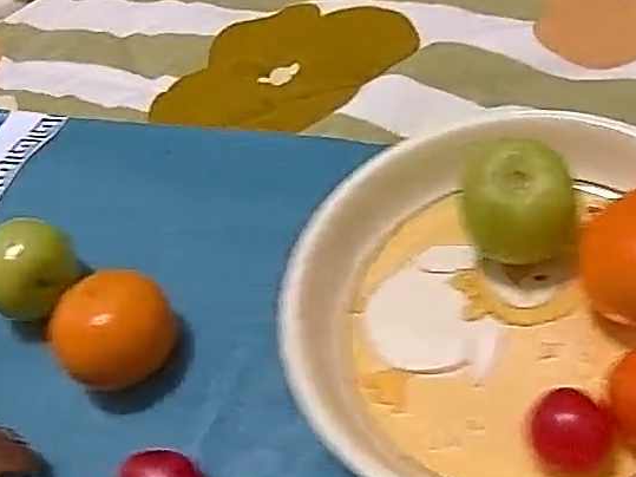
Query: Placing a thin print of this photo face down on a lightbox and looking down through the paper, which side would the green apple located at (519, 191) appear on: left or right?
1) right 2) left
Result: 2)
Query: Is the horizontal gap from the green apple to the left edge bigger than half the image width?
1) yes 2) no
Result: 1)
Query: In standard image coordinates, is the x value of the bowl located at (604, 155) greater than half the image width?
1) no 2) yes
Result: 2)
